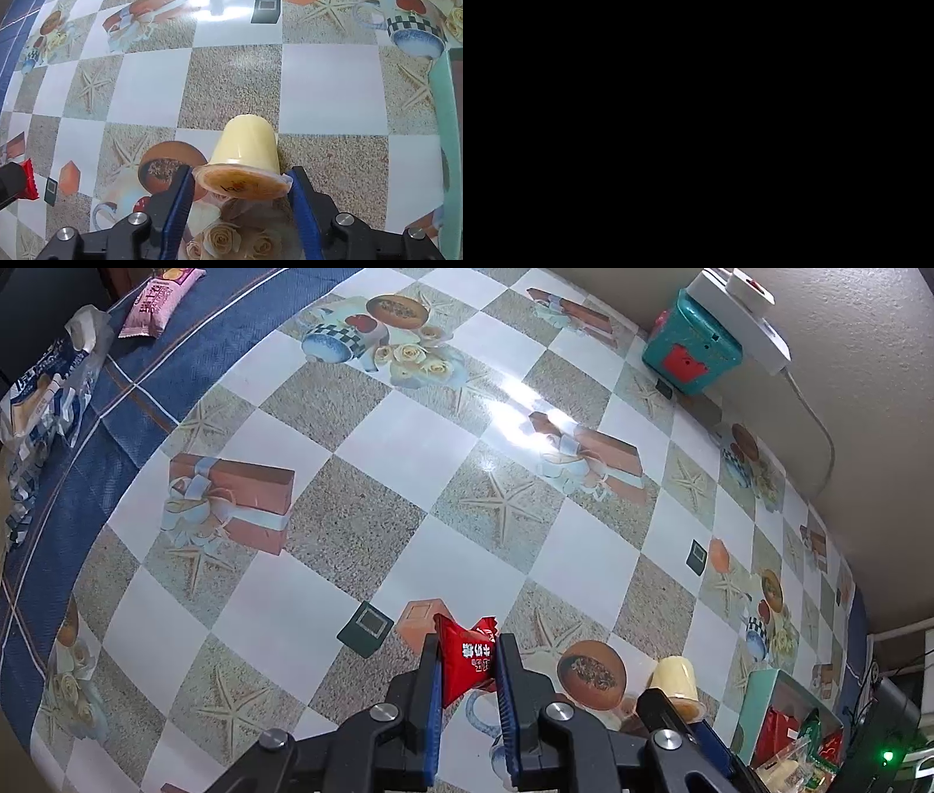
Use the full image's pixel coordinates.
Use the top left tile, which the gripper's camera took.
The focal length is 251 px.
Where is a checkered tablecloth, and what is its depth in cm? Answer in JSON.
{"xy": [233, 79], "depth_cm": 16.4}
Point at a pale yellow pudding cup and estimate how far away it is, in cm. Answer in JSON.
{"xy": [245, 148], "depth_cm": 11.5}
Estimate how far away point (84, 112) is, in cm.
19.1
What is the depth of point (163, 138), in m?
0.162
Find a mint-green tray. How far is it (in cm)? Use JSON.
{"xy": [445, 127], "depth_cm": 10.6}
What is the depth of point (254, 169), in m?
0.103
